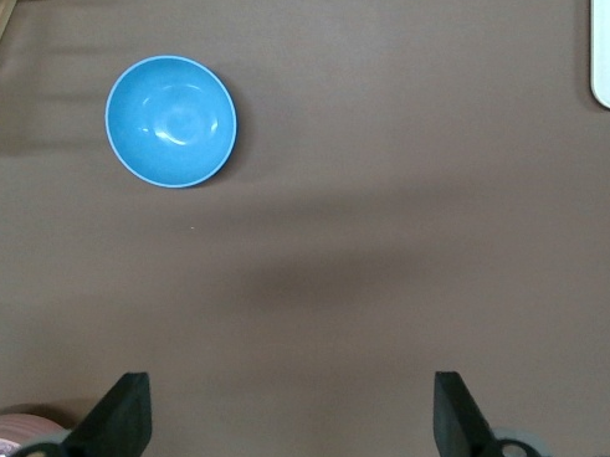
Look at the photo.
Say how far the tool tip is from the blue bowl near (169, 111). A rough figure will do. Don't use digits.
forty-three centimetres
